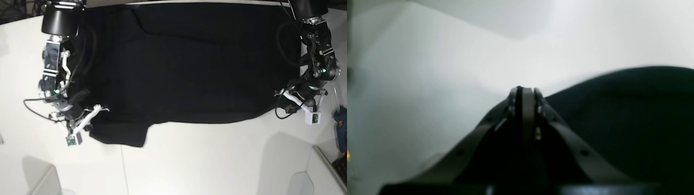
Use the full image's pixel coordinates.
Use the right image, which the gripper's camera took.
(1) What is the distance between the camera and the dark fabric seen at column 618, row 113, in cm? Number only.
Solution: 16.4
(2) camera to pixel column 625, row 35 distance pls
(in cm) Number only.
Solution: 19.3
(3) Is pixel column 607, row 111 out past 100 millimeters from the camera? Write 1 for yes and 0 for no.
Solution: 1
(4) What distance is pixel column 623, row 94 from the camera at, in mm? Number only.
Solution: 168
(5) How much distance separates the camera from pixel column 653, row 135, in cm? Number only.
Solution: 16.2
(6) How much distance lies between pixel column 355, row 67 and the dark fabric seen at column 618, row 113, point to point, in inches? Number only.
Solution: 12.7
